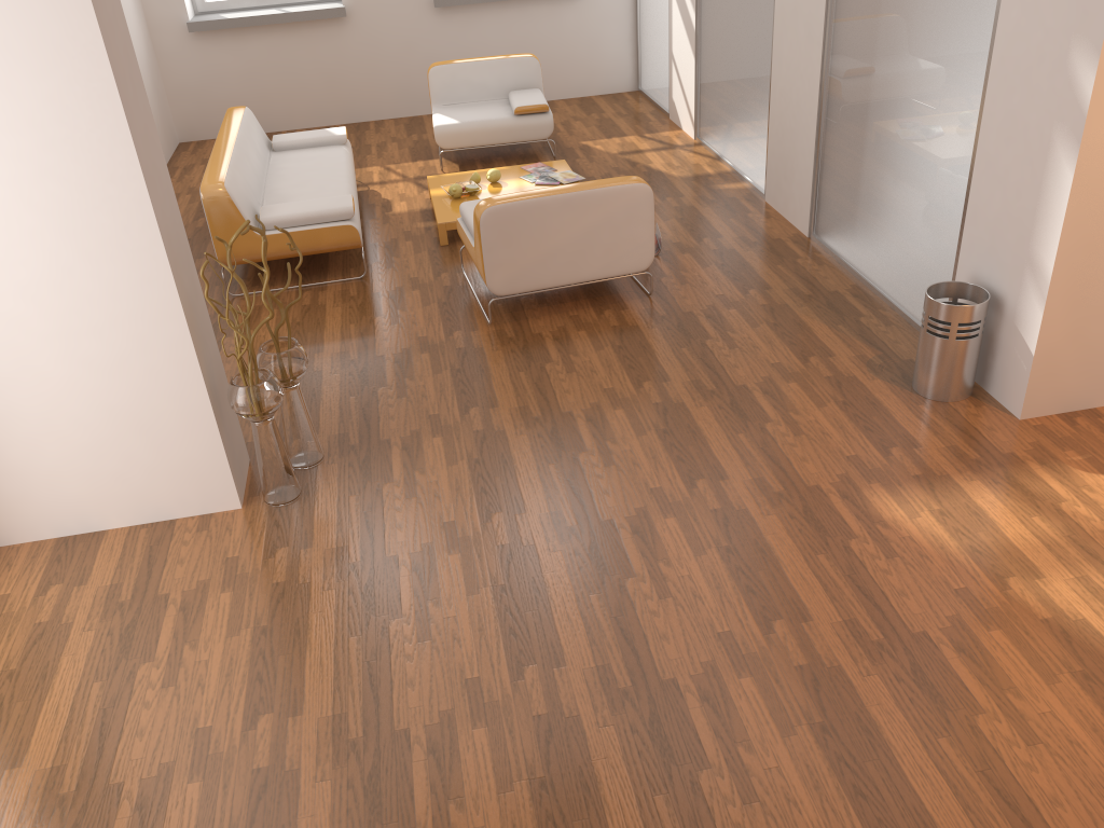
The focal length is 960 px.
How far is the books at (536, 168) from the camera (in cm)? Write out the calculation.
Endpoints: (523, 170), (556, 169)
Real size ≈ 23.5 cm
Size in the image = sqrt((556 - 523)^2 + (170 - 169)^2) = 33 px
Depth = focal length * real size / size in the image = 960 * 23.5 / 33 = 683.6 cm
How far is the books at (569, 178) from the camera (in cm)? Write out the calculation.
Endpoints: (549, 176), (585, 179)
Real size ≈ 24.6 cm
Size in the image = sqrt((585 - 549)^2 + (179 - 176)^2) = 36 px
Depth = focal length * real size / size in the image = 960 * 24.6 / 36 = 656.0 cm
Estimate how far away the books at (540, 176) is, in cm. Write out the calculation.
Endpoints: (521, 177), (556, 177)
Real size ≈ 24.0 cm
Size in the image = 556 - 521 = 35 px
Depth = focal length * real size / size in the image = 960 * 24.0 / 35 = 658.3 cm
